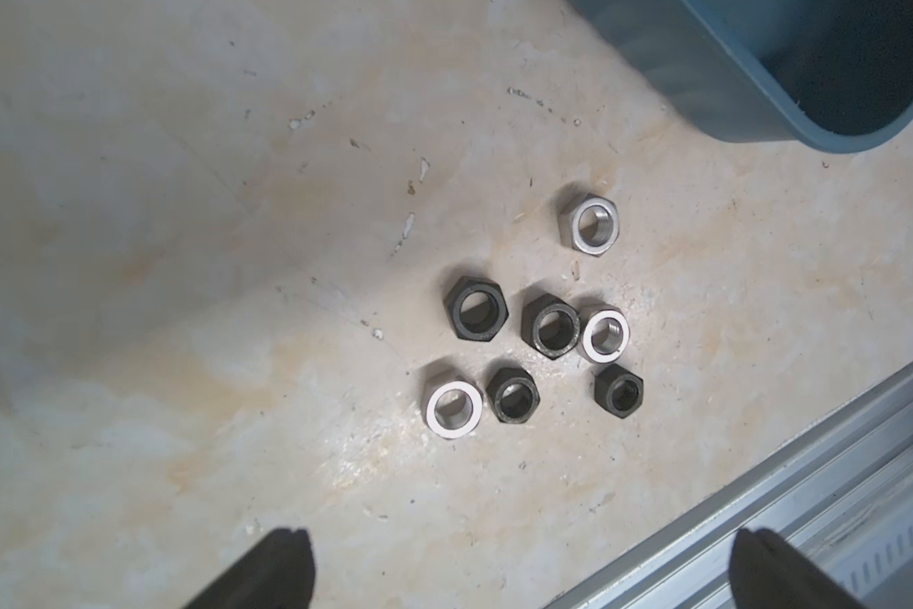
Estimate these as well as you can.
In this shot, the vertical image direction of the bigger silver nut located at <589, 220> with respect to the small black nut located at <548, 322> is up.
In the image, the sideways direction away from the bigger silver nut located at <589, 220> for the gripper is left.
Direction to move the gripper sideways, away from the small black nut located at <548, 322>: left.
